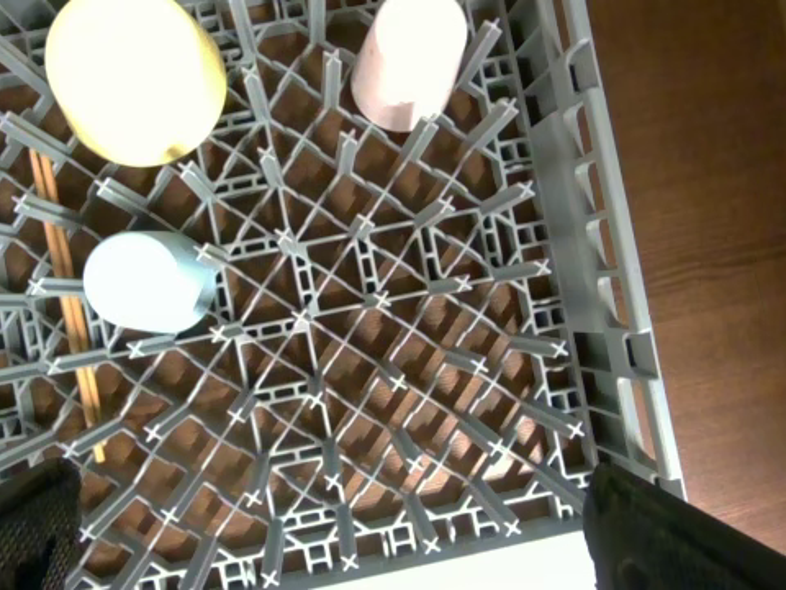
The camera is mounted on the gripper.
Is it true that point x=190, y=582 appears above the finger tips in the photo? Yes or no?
No.
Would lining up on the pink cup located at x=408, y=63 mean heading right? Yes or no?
Yes.
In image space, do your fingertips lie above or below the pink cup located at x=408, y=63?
In the image, the fingertips are below the pink cup located at x=408, y=63.
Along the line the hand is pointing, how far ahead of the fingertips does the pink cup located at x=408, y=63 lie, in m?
0.290m more.
